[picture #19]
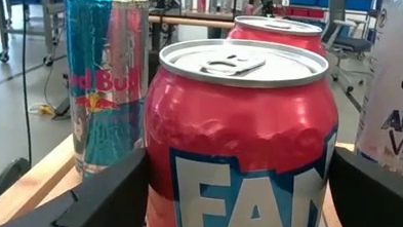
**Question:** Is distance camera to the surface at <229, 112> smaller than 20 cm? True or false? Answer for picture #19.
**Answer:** true

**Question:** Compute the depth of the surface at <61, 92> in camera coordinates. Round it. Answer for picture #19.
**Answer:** It's 319 cm away.

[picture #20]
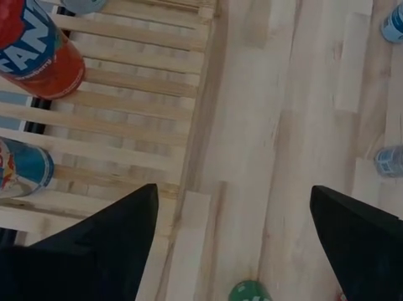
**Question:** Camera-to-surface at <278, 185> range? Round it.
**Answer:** Maybe 44 cm.

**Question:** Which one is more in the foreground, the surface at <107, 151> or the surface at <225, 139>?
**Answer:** The surface at <107, 151>, it seems.

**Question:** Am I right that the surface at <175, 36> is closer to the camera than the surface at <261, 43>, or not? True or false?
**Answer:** true

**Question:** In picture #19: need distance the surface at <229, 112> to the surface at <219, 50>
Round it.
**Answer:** approx 3 cm

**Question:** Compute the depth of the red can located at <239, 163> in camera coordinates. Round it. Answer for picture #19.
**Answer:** Looks like 9 cm.

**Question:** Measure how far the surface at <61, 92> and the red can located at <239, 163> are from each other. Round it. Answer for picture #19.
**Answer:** Just about 338 cm.

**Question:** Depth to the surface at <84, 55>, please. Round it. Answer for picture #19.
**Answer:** Estimated at 20 cm.

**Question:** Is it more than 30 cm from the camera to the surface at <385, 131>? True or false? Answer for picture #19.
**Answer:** false

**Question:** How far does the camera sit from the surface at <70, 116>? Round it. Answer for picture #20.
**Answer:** Maybe 29 cm.

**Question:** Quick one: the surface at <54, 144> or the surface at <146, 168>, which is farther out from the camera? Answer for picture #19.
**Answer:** The more distant is the surface at <54, 144>.

